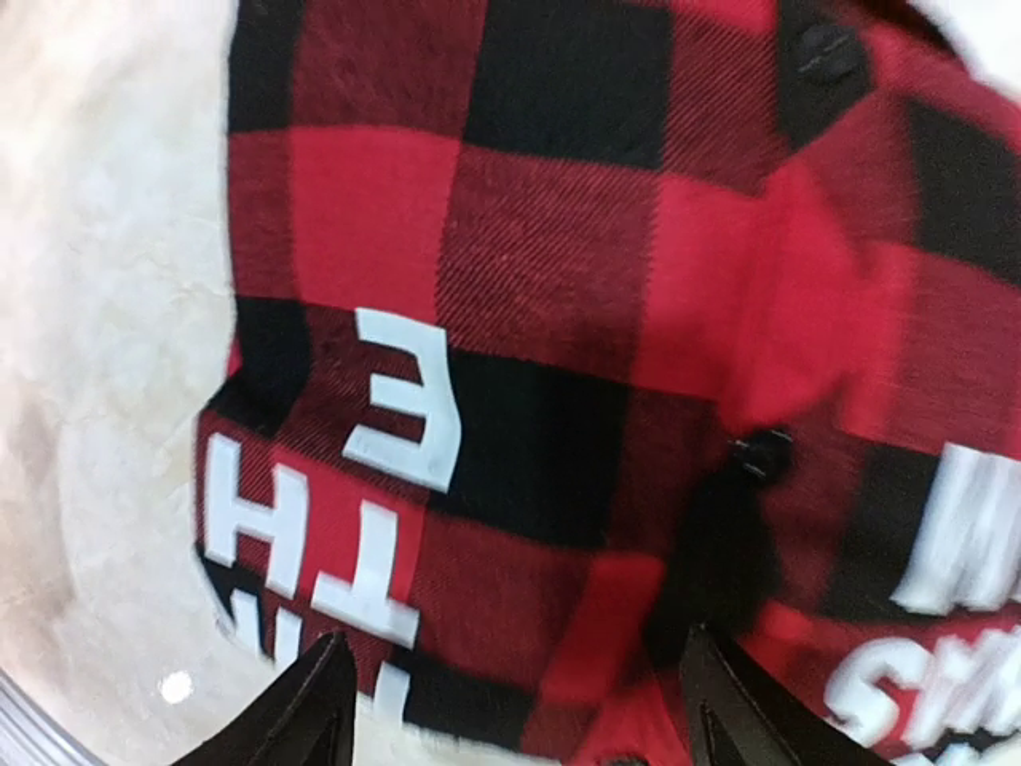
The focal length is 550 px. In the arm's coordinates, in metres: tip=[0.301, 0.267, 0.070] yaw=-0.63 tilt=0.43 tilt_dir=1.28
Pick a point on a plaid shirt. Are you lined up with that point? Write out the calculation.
Plaid shirt: at (559, 246)
Where the gripper would land: (532, 616)
Offset right in the picture ~ 0.008 m
Offset up in the picture ~ 0.077 m
Picture right, in the arm's axes = (cos(yaw), sin(yaw)) = (cos(-0.63), sin(-0.63)) = (0.808, -0.589)
Picture up, in the arm's axes = (-sin(yaw), cos(yaw)) = (0.589, 0.808)
Move = offset right * picture right + offset up * picture up = 0.008 * (0.808, -0.589) + 0.077 * (0.589, 0.808) = (0.052, 0.058) m
Target = tip + move = (0.301, 0.267) + (0.052, 0.058) = (0.353, 0.325) m
Distance to move = sqrt(0.052**2 + 0.058**2) = 0.078 m
Lined up (within 0.02 m)? 0.078 >= 0.02, so no
